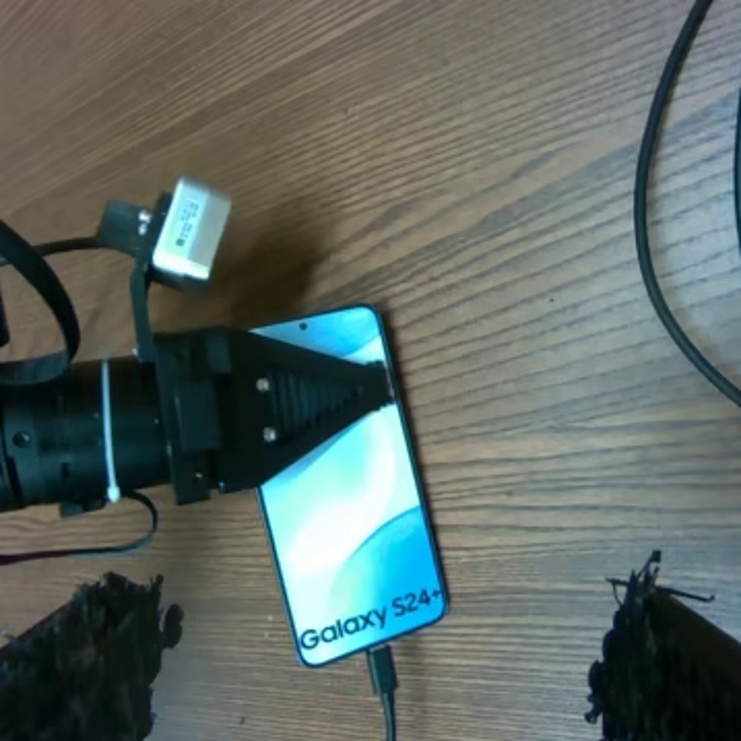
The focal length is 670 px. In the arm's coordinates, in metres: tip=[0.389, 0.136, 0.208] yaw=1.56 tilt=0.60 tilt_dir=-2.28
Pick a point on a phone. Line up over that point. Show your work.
Phone: at (347, 496)
Where the gripper would land: (626, 425)
Offset right in the image ≈ -0.123 m
Offset up in the image ≈ -0.038 m
Image right, in the arm's axes = (cos(yaw), sin(yaw)) = (cos(1.56), sin(1.56)) = (0.011, 1.000)
Image up, in the arm's axes = (-sin(yaw), cos(yaw)) = (-1.000, 0.011)
Move = offset right · image right + offset up · image up = -0.123 · (0.011, 1.000) + (-0.038) · (-1.000, 0.011) = (0.037, -0.123) m
Target = tip + move = (0.389, 0.136) + (0.037, -0.123) = (0.426, 0.013) m
Distance to move = √(0.037² + (-0.123)²) = 0.128 m
Lined up before moving (within 0.02 m)? 0.128 ≥ 0.02, so no
